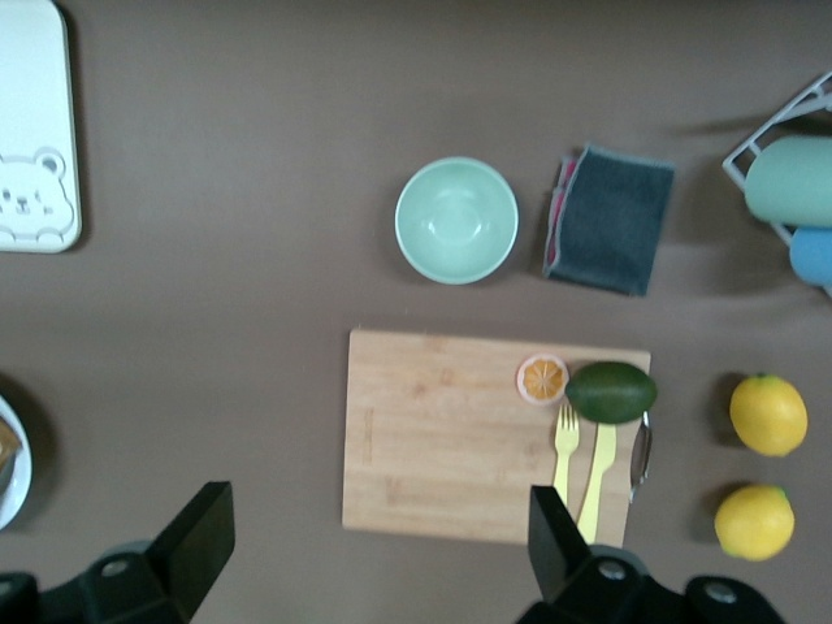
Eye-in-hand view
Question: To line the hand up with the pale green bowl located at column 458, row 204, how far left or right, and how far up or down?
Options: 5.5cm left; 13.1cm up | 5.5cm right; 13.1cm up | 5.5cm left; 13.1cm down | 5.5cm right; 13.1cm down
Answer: 5.5cm right; 13.1cm up

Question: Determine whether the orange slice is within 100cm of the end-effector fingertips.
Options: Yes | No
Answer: Yes

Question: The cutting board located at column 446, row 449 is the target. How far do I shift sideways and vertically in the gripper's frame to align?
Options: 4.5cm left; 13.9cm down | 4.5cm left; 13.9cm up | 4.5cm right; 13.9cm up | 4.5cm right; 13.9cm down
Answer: 4.5cm right; 13.9cm down

